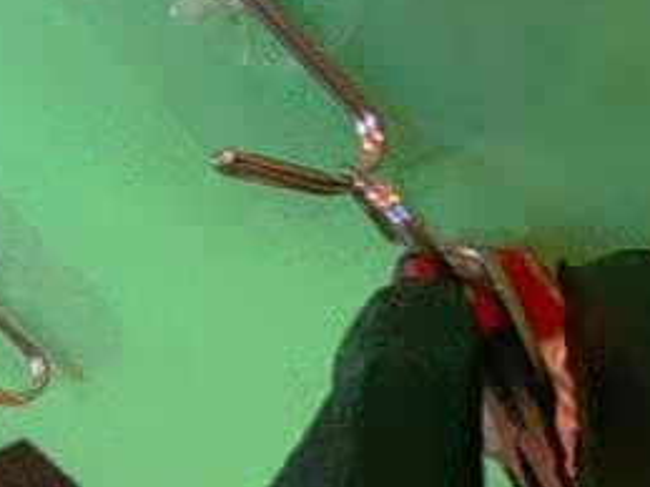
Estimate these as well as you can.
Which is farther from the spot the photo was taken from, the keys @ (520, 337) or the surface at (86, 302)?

the surface at (86, 302)

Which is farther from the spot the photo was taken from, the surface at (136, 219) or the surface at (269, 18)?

the surface at (136, 219)

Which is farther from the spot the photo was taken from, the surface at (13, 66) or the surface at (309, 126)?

the surface at (13, 66)

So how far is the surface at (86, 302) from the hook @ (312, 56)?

7.1 centimetres

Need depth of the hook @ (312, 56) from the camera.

10.2 centimetres

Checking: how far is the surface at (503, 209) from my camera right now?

10.2 centimetres

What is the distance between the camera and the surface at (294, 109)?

10.7 centimetres

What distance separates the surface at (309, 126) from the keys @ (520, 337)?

3.2 centimetres

